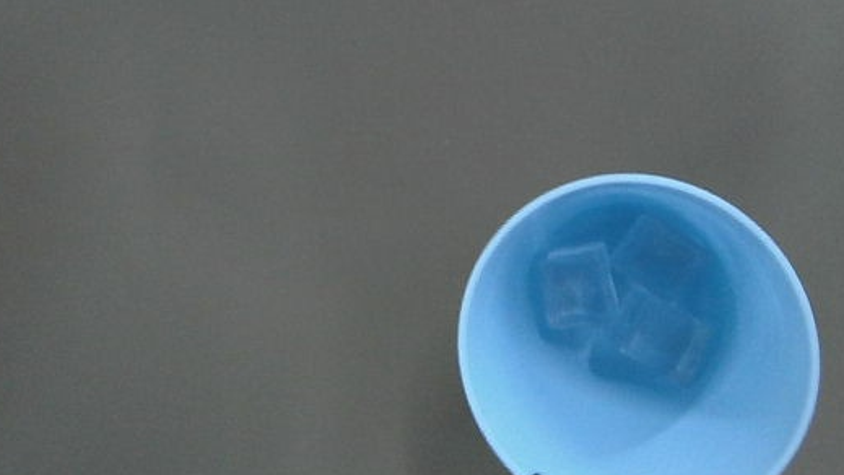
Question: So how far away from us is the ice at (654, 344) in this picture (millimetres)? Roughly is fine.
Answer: about 233mm

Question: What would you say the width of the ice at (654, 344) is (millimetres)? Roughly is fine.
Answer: about 32mm

